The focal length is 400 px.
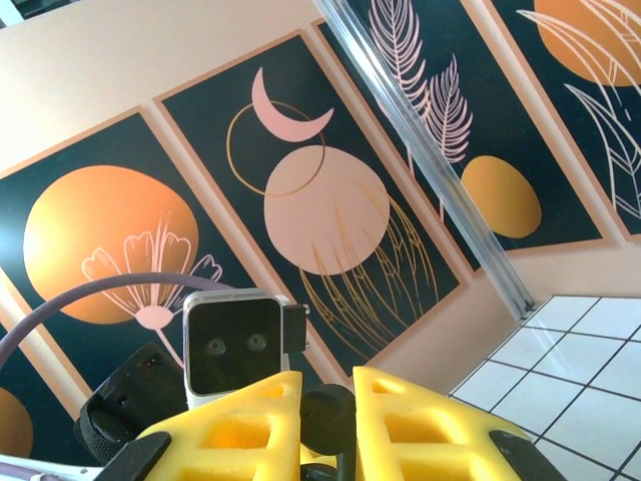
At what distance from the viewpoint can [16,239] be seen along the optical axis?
2.010 ft

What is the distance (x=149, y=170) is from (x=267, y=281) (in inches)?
11.06

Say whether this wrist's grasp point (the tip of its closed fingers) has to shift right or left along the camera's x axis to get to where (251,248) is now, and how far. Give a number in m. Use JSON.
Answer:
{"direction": "left", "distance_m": 0.126}

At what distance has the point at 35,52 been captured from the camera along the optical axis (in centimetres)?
65.0

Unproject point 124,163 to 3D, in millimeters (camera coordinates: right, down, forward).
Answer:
(-333, -137, 669)

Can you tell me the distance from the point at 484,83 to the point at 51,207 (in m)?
0.73

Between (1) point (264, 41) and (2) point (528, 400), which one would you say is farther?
(1) point (264, 41)

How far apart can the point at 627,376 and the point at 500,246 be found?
1.200ft

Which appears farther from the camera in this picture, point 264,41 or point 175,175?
point 264,41

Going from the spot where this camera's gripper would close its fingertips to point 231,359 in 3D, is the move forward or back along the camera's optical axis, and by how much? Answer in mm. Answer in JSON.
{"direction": "forward", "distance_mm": 80}

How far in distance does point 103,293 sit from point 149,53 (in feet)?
1.40

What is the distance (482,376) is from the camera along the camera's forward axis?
0.69 m

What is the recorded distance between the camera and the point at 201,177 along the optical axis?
2.313ft

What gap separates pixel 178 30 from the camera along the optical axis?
72.3 centimetres

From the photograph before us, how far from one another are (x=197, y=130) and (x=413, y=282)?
0.51m

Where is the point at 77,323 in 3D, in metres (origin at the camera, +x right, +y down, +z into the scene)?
(-0.386, 0.125, 0.625)

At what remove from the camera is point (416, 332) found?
79.2 centimetres

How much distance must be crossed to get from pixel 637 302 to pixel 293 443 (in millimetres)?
756

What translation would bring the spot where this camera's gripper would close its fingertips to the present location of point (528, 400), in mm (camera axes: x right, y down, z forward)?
(304, 194, 484)

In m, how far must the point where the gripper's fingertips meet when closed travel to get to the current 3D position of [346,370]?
0.68

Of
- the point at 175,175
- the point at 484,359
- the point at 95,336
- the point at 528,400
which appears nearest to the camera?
the point at 528,400

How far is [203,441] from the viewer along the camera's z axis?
65 mm

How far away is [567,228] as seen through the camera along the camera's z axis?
0.67 metres

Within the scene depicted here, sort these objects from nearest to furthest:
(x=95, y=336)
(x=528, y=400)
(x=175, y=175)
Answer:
(x=528, y=400)
(x=95, y=336)
(x=175, y=175)

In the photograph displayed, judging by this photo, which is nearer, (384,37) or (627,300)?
(627,300)

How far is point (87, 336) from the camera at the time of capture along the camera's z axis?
627 mm

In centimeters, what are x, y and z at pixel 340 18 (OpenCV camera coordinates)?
(4.0, -45.6, 79.3)
